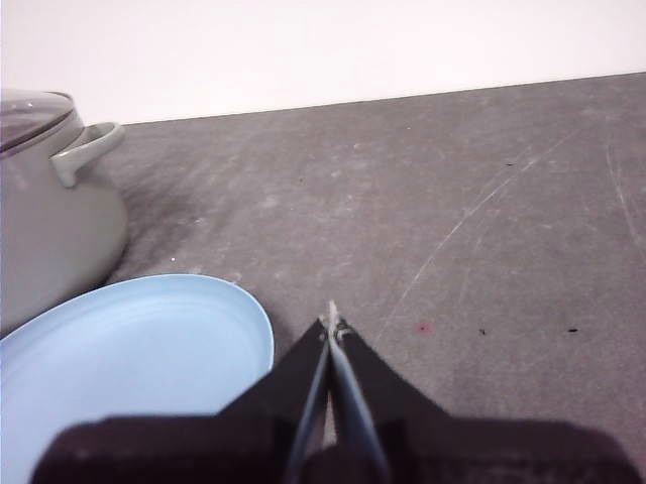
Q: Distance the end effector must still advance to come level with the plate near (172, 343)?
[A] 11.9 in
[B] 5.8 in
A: [B] 5.8 in
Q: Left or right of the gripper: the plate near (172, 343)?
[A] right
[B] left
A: [B] left
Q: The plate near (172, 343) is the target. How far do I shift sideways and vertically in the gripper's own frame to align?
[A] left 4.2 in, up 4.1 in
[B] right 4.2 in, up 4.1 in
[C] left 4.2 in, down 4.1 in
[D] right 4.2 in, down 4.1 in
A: [C] left 4.2 in, down 4.1 in
